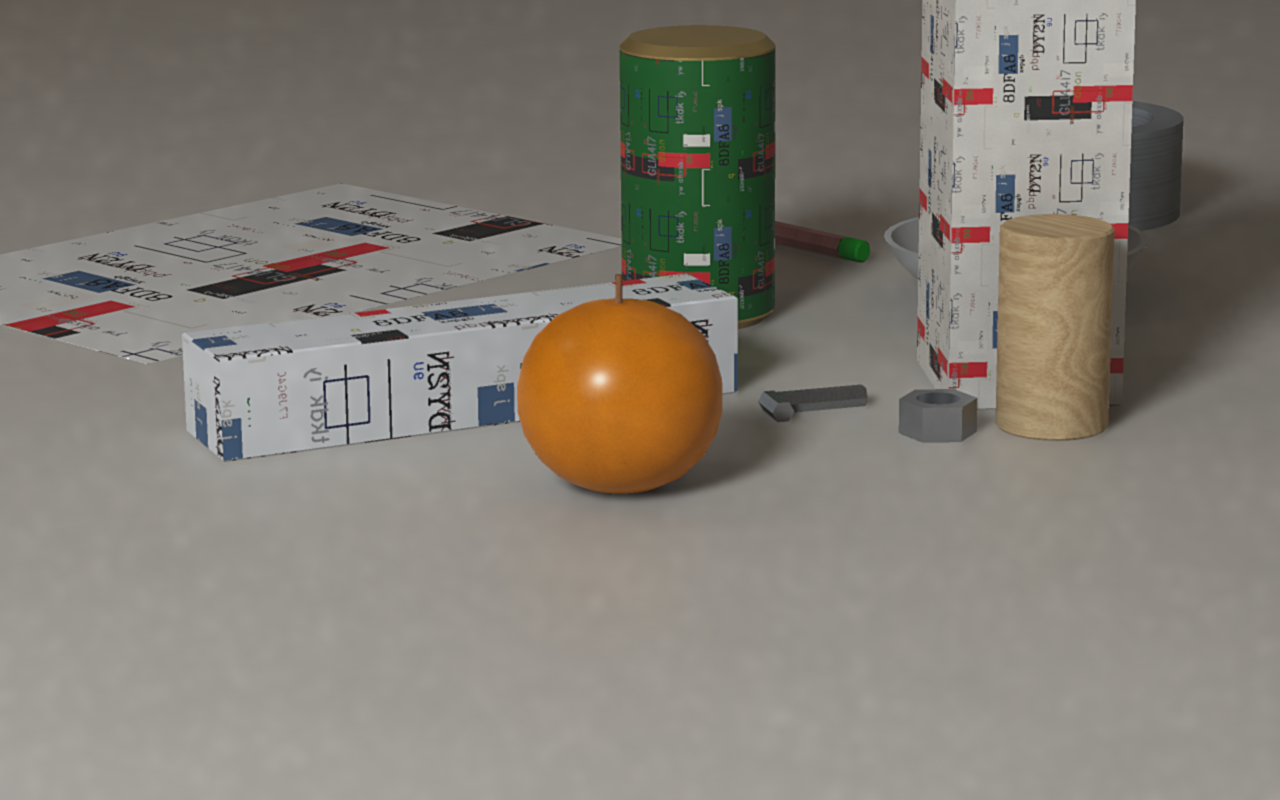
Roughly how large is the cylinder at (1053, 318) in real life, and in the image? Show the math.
Actual size ~ 8.5 cm
Edge pixels: (1050, 440), (1057, 214)
Apparent size = sqrt((1057 - 1050)**2 + (440 - 214)**2) = 226 px
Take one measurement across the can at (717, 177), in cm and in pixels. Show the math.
Actual size ~ 6.5 cm
Edge pixels: (621, 177), (774, 177)
Apparent size = 774 - 621 = 153 px
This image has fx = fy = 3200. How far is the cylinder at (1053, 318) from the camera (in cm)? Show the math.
Depth = focal length * actual size / apparent size = 3200 * 8.5 / 226 = 120.4 cm
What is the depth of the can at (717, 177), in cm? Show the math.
Depth = focal length * actual size / apparent size = 3200 * 6.5 / 153 = 135.9 cm
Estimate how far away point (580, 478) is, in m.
1.120
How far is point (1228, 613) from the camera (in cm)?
100.9
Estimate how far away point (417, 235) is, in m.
1.541
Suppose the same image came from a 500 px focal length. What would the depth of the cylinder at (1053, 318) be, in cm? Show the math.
Depth = focal length * actual size / apparent size = 500 * 8.5 / 226 = 18.8 cm
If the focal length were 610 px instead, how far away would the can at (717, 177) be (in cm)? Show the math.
Depth = focal length * actual size / apparent size = 610 * 6.5 / 153 = 25.9 cm
